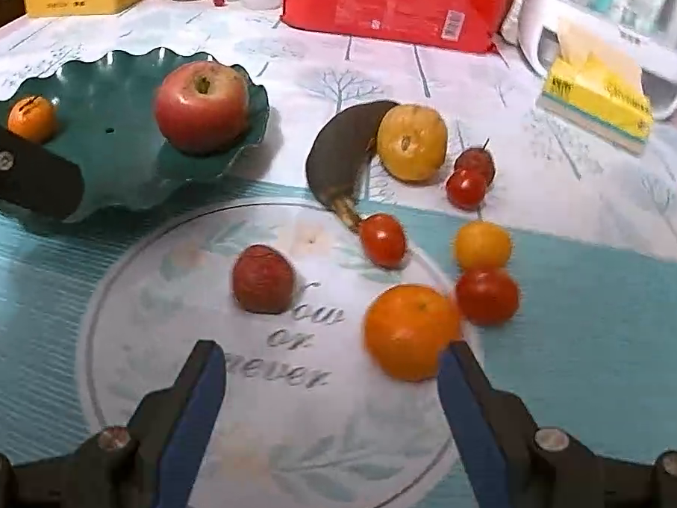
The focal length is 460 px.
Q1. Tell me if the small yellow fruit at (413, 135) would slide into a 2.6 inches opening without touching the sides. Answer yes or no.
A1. yes

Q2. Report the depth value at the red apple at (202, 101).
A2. 10.9 inches

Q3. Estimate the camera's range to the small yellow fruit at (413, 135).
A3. 11.8 inches

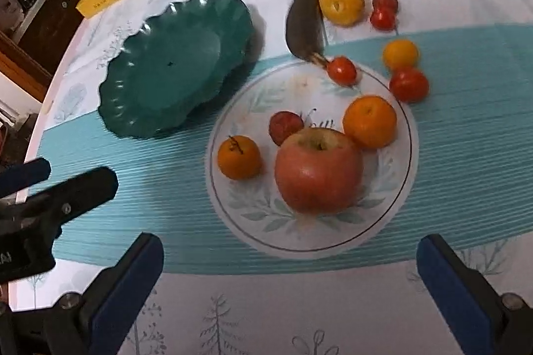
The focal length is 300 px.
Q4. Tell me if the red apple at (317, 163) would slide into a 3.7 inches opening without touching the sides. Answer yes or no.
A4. yes

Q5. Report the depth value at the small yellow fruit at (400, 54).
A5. 10.3 inches

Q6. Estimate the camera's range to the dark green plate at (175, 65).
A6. 14.6 inches

